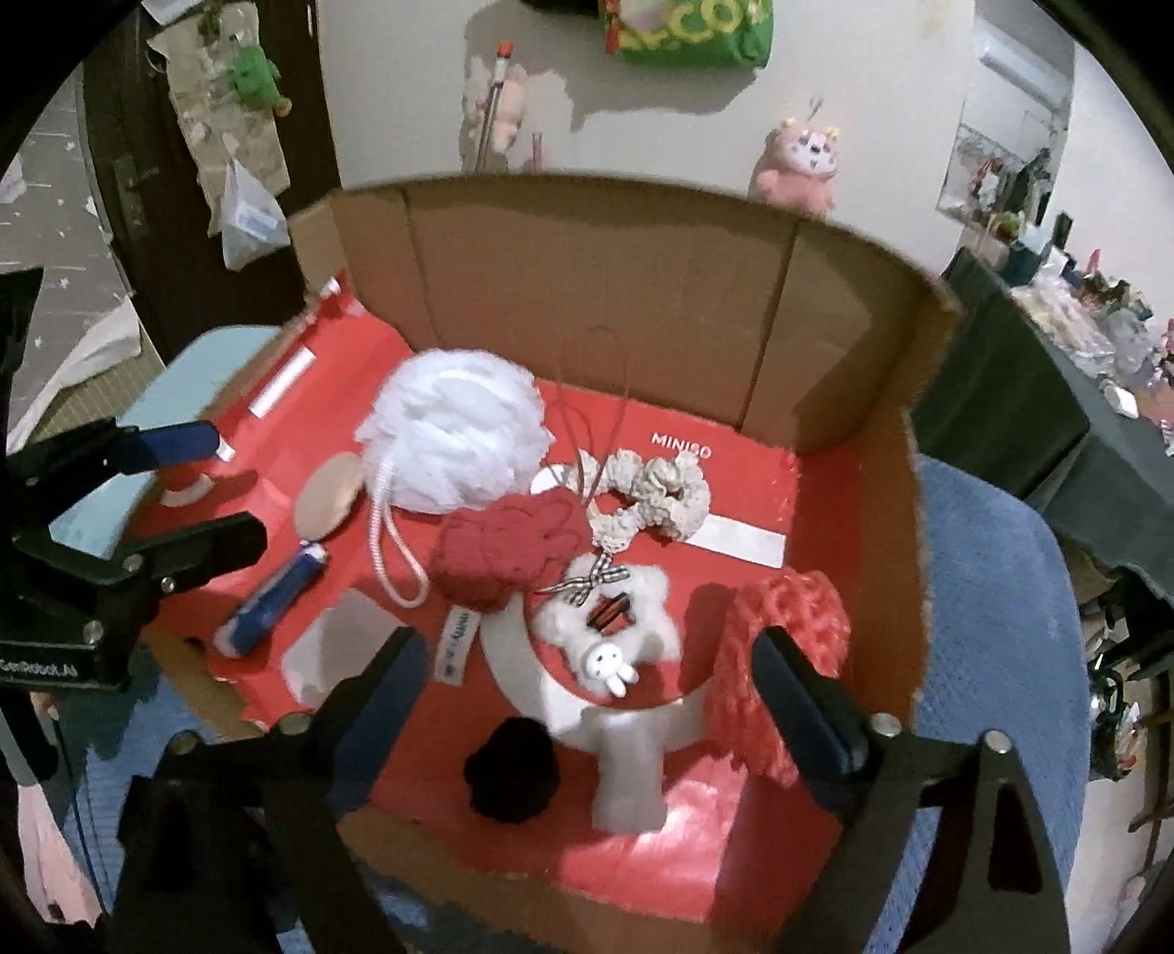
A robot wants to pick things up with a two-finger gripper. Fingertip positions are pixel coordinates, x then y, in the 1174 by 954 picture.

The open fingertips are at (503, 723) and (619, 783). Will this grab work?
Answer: No

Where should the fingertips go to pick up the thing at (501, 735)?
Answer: [[469, 724], [569, 823]]

